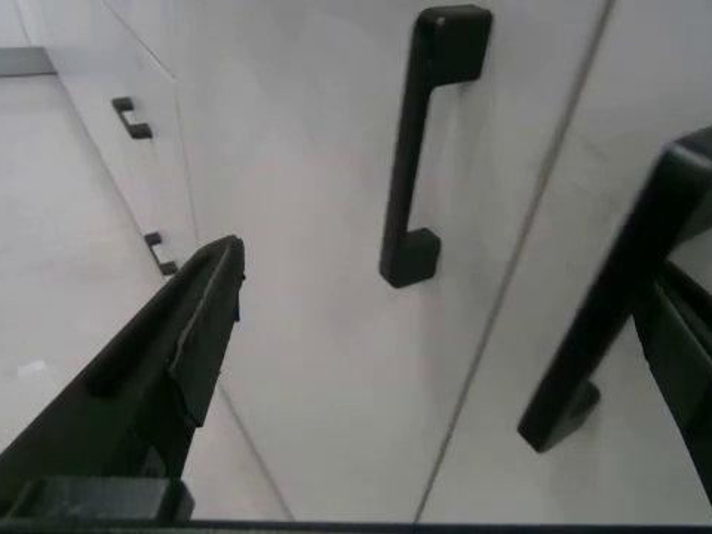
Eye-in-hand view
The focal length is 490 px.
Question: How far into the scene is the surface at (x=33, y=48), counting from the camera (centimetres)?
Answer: 160.9 centimetres

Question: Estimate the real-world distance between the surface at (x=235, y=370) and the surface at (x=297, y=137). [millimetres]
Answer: 402 millimetres

